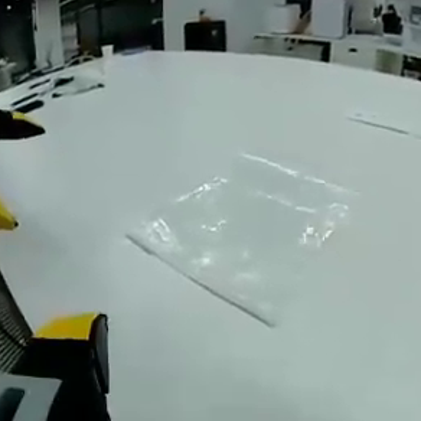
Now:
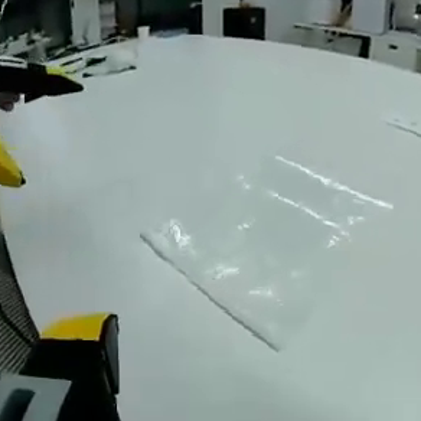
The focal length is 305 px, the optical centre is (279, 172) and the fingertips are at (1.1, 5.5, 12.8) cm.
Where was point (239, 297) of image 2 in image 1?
[228, 282]
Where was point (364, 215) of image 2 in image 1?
[340, 204]
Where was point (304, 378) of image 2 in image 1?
[301, 351]
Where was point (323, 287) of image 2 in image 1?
[308, 269]
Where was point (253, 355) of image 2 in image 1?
[246, 334]
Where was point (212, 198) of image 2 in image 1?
[189, 196]
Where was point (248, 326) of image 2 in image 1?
[241, 306]
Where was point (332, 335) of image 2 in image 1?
[322, 310]
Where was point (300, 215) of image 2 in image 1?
[277, 207]
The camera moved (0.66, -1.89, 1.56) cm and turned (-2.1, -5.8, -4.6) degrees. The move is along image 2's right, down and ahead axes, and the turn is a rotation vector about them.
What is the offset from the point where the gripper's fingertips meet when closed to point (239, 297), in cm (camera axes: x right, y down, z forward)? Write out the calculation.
Same point in image 1: (228, 282)
Lens distortion: large, but it mostly cancels out here
Corrected for the turn = (228, 282) rotated by (2.1, 5.8, 4.6) degrees = (252, 265)
Parallax in y = 265 - 297 = -32 px
Pixels from centre = 265 - 172 = 93 px
Depth = (focal length × move down - pixels from centre × move ahead) / parallax = (305 × (-1.89) - 93 × 1.56) / (-32) = (-576.45 - 145.08) / (-32) = -721.53 / (-32) = 22.5 cm
Right of the camera ≈ -3.2 cm
Down from the camera ≈ 9.8 cm
From the fingertips = (right, down, depth) - fingertips = (-3.2, 9.8, 22.5) - (1.1, 5.5, 12.8) = (-4.3, 4.3, 9.7) cm
Between the fingers? no
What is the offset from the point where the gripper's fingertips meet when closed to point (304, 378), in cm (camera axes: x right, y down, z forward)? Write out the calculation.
Same point in image 1: (301, 351)
Lens distortion: too large to triangulate
Estimated depth ≈ 16.5 cm
Right of the camera ≈ 1.6 cm
Down from the camera ≈ 13.4 cm
From the fingertips = (right, down, depth) - fingertips = (1.6, 13.4, 16.5) - (1.1, 5.5, 12.8) = (0.5, 7.9, 3.7) cm
Between the fingers? no
